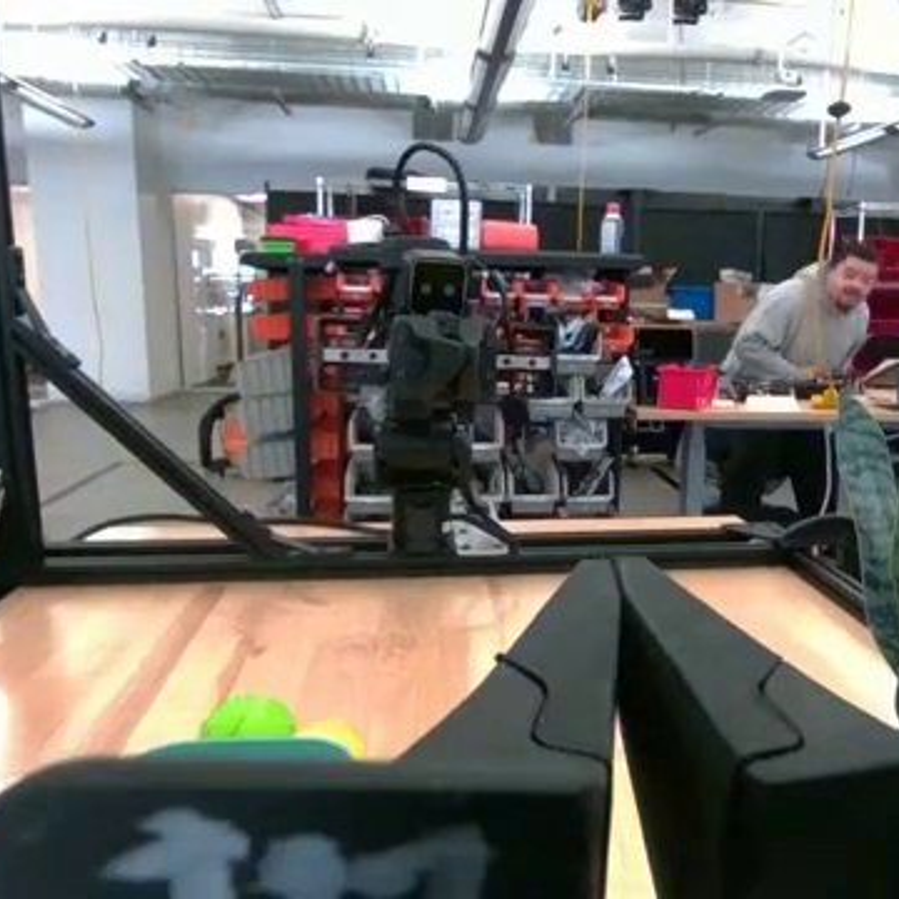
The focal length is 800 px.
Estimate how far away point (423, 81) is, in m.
5.076
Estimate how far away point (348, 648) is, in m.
0.621
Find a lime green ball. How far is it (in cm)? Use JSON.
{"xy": [253, 715], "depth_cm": 43.7}
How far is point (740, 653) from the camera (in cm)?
7.5
